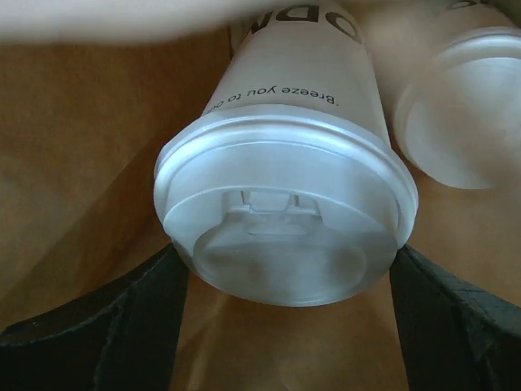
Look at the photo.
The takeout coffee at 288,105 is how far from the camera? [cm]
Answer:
10.9 centimetres
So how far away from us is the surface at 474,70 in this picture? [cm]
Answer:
17.4 centimetres
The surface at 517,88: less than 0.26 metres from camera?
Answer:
Yes
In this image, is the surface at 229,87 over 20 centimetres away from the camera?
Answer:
No
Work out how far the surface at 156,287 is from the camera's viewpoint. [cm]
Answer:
11.3 centimetres
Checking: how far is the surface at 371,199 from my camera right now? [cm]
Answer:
10.9 centimetres
